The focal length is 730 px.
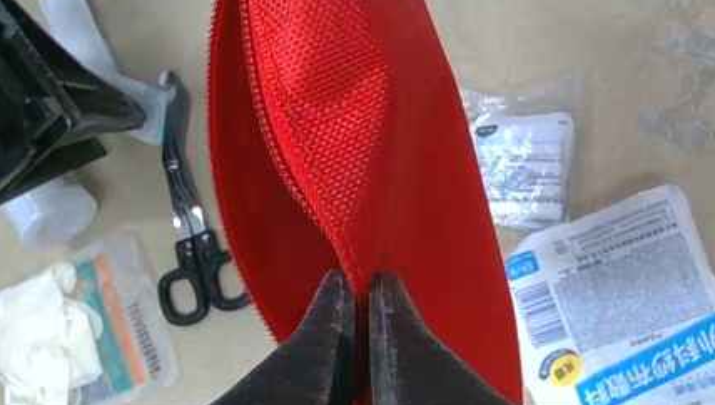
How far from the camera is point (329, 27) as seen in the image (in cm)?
13.0

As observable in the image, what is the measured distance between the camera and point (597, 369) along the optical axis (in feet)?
1.064

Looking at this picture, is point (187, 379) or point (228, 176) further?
point (187, 379)

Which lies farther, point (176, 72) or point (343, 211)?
point (176, 72)

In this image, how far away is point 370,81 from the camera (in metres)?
0.134

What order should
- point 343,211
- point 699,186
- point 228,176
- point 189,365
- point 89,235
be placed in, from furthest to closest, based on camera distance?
1. point 89,235
2. point 189,365
3. point 699,186
4. point 228,176
5. point 343,211

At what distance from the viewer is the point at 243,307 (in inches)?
15.89

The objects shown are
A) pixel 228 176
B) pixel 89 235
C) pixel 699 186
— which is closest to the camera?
pixel 228 176

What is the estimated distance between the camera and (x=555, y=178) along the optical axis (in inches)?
13.33

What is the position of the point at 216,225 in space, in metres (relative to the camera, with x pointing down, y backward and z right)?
(0.013, -0.414, -0.080)

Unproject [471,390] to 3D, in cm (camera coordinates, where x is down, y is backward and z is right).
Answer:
(2.2, -8.6, 1.4)

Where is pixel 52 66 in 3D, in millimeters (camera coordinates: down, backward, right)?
(-68, -366, -153)

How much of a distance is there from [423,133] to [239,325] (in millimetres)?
275

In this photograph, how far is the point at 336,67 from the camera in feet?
0.430

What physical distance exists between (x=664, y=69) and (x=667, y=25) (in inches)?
0.81

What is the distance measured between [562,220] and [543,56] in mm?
82

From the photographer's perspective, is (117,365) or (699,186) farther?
(117,365)

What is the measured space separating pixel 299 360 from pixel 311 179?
41mm

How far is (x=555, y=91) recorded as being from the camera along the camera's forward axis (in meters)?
0.355

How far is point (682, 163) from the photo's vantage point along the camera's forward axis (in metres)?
0.333

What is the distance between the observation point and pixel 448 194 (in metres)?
0.171

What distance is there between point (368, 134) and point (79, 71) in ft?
0.964

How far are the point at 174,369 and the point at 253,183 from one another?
0.876 feet
